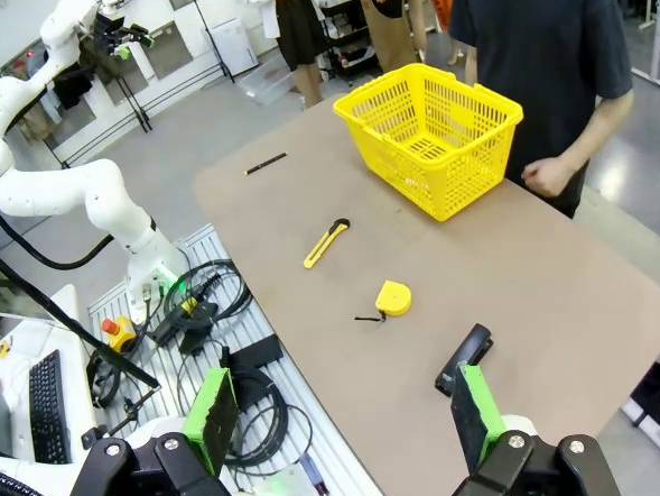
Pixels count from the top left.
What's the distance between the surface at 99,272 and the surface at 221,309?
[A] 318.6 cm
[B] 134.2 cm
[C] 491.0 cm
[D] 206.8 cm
[D]
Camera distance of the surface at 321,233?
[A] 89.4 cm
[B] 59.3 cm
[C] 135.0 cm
[A]
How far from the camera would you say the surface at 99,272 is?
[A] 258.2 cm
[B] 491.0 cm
[A]
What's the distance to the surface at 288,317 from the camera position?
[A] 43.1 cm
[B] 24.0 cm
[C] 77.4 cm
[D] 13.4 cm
[C]
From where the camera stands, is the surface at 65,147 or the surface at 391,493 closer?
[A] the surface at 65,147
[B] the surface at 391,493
[B]
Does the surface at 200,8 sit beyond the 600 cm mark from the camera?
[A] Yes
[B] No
[B]
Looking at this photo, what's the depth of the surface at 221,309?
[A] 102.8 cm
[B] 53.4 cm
[A]
